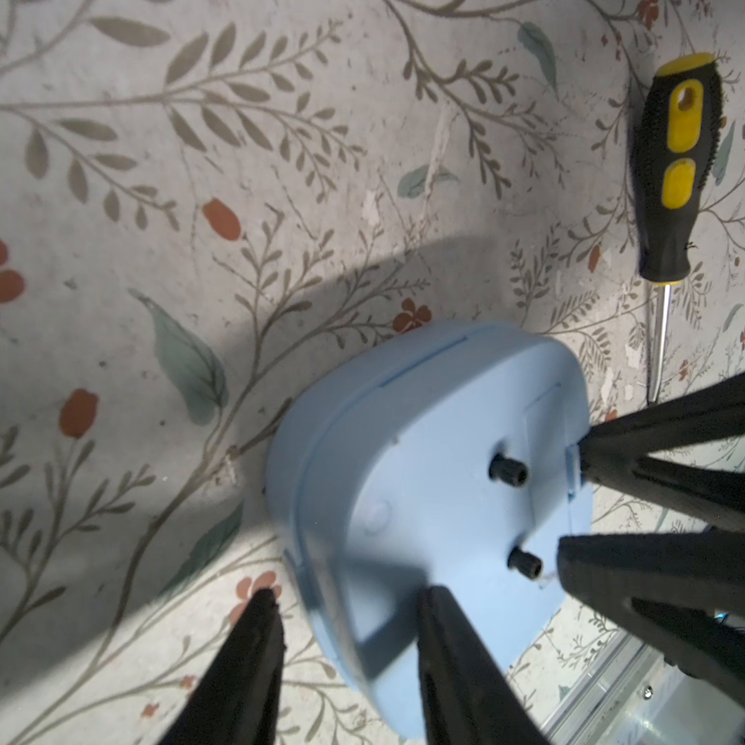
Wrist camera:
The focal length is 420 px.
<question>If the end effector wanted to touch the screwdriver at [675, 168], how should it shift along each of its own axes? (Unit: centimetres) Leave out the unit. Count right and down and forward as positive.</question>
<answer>[13.0, -8.1, 11.7]</answer>
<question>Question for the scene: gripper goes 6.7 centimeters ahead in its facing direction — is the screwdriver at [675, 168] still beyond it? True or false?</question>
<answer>true</answer>
